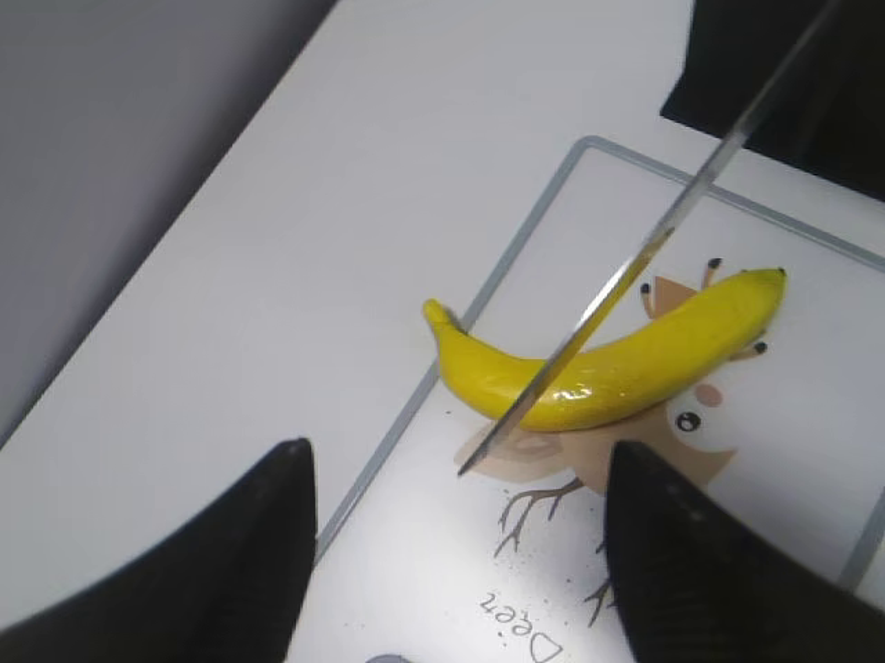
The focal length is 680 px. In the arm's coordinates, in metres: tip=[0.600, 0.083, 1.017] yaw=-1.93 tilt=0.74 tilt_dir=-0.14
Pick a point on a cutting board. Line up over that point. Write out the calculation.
Cutting board: at (425, 579)
Spot straight below the gripper: (543, 544)
Gap right in the image ~ -0.061 m
Gap up in the image ~ -0.017 m
Image right, in the arm's axes = (cos(yaw), sin(yaw)) = (cos(-1.93), sin(-1.93)) = (-0.352, -0.936)
Image up, in the arm's axes = (-sin(yaw), cos(yaw)) = (0.936, -0.352)
Move = gap right * image right + gap up * image up = -0.061 * (-0.352, -0.936) + (-0.017) * (0.936, -0.352) = (0.006, 0.063) m
Goal = tip + move = (0.600, 0.083) + (0.006, 0.063) = (0.606, 0.146) m
Length of the move = sqrt(0.006**2 + 0.063**2) = 0.063 m
Lined up already (within 0.02 m)? 0.063 >= 0.02, so no
